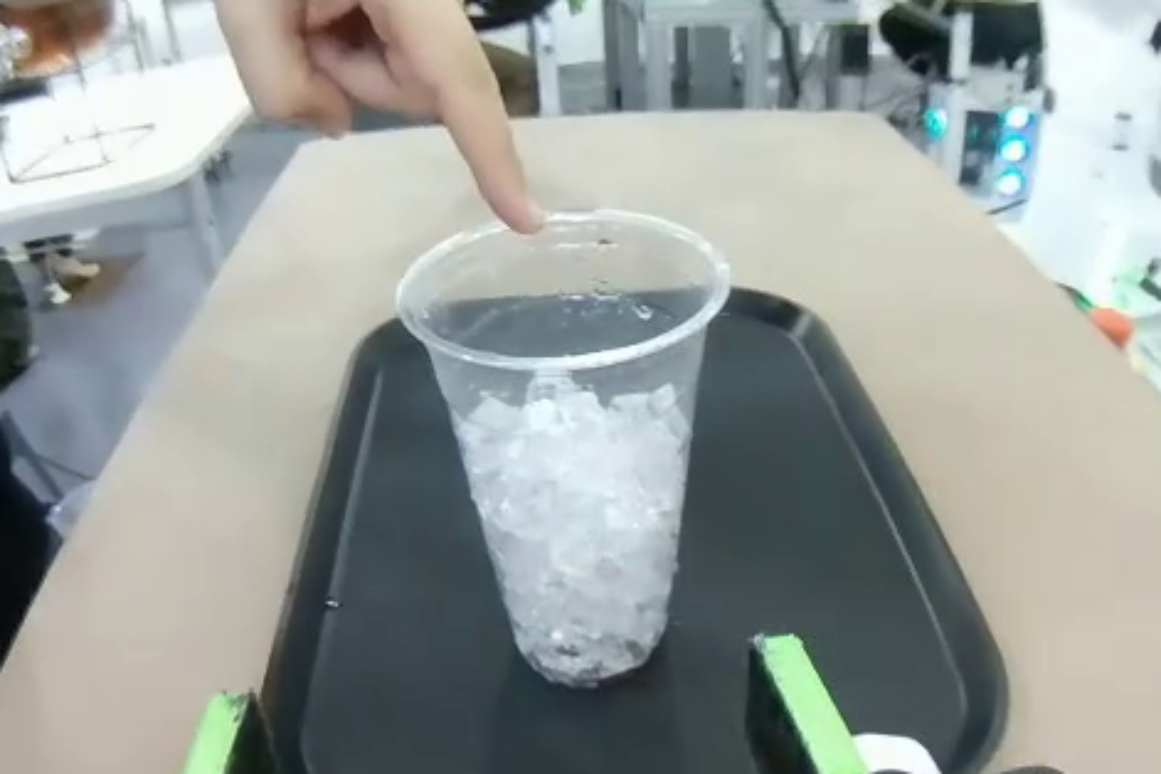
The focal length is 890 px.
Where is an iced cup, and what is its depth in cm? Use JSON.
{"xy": [590, 489], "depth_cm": 24.4}
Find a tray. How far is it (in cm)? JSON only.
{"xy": [425, 748], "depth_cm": 29.8}
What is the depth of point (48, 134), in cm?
100.8
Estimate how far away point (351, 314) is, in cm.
54.8
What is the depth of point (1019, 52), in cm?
233.3
